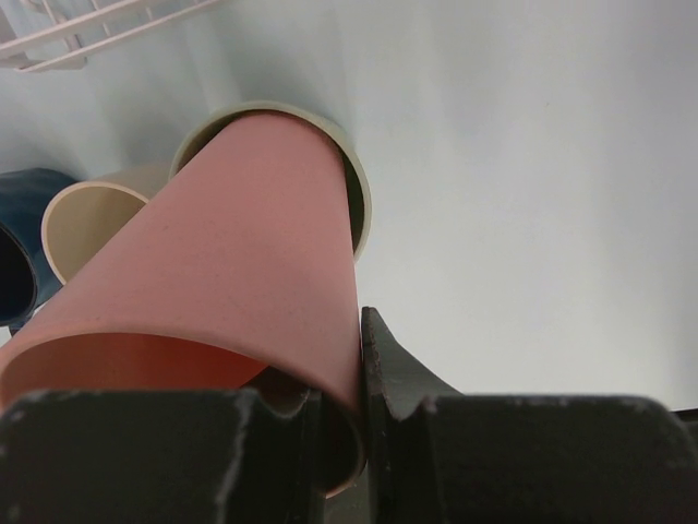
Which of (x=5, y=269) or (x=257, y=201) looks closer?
(x=257, y=201)

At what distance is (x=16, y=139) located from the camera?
30.4cm

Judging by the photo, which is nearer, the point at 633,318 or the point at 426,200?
the point at 426,200

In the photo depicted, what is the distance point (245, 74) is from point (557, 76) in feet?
0.657

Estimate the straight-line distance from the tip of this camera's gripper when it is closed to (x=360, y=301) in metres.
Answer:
0.197

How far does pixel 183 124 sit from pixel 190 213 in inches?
8.71

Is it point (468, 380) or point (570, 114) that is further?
point (468, 380)

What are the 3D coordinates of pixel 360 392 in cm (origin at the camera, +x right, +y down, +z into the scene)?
(0.1, 2.3, 7.6)

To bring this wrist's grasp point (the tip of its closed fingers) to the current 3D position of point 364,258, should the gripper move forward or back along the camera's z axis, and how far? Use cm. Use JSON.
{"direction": "forward", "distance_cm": 18.0}

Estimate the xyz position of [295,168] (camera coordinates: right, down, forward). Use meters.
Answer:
(-0.019, -0.032, 0.140)

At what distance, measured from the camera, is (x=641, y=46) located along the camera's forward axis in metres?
0.257

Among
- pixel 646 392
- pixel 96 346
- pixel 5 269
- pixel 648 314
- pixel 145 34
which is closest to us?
pixel 96 346

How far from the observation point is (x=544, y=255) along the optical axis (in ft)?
1.048

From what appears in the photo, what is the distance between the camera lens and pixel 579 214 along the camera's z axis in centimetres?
30.4

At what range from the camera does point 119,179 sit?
0.710 ft

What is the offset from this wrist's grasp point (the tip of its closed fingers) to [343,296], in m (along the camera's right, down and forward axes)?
(-0.001, -0.010, -0.040)

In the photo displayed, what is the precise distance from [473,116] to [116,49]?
23.9 centimetres

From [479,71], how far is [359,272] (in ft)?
0.534

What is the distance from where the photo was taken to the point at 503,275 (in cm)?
32.9

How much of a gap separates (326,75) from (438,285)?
0.568ft

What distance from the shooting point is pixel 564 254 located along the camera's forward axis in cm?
31.8

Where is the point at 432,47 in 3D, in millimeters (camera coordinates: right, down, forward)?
(50, -136, 264)

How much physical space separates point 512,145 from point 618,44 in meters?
0.082

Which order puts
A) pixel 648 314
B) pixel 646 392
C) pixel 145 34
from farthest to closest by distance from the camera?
pixel 646 392
pixel 648 314
pixel 145 34

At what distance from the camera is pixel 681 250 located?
31.1cm

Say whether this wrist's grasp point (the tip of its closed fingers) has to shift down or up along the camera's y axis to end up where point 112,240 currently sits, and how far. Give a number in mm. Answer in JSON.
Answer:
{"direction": "up", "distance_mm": 24}

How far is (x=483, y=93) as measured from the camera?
27.4cm
